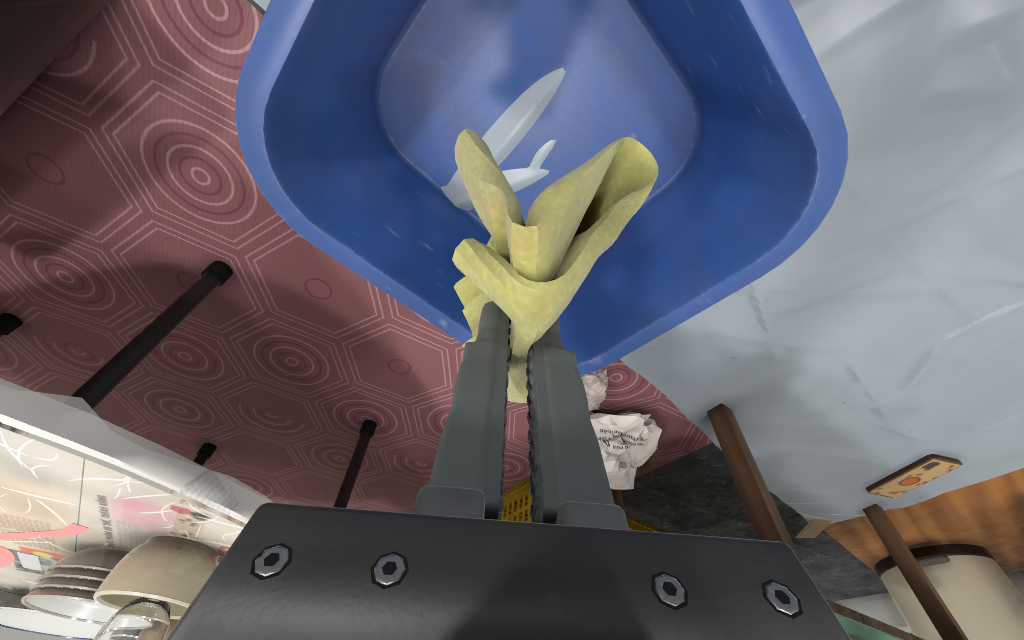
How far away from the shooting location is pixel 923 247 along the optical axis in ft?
1.504

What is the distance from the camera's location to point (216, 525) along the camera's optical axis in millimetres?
315

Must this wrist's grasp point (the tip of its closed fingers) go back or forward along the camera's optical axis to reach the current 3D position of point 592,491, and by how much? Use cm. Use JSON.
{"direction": "back", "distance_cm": 9.0}

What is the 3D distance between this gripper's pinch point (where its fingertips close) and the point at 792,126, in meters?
0.238

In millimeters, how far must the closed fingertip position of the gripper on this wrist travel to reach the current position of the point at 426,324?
421

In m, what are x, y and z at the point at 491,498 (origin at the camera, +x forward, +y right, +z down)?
(0.076, -0.004, 0.034)

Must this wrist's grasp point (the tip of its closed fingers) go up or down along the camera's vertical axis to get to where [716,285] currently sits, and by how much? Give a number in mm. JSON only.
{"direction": "up", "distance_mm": 29}

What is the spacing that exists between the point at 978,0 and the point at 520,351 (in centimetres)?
48.8

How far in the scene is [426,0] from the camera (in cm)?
32.6

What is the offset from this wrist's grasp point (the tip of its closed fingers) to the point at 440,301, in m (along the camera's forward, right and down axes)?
(0.192, -0.068, -0.017)

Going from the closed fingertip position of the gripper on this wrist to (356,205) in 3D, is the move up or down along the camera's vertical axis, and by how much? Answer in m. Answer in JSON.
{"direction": "up", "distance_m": 0.099}

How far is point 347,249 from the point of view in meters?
0.316

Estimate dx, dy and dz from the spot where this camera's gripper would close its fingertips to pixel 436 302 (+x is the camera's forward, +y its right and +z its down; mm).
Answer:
(188, -71, -16)

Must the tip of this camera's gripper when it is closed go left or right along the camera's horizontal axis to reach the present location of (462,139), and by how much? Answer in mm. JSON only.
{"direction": "left", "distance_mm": 20}

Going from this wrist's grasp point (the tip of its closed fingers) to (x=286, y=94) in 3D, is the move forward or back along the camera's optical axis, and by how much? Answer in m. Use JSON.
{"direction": "forward", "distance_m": 0.090}

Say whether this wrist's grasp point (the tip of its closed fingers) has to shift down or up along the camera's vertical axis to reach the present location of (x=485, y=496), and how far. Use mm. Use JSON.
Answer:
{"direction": "down", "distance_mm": 33}

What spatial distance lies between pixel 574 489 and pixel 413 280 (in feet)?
0.971

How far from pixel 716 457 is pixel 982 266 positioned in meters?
0.478

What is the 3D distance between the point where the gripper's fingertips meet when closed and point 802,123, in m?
0.228

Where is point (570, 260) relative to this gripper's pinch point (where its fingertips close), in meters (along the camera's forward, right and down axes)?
(-0.049, 0.015, -0.018)
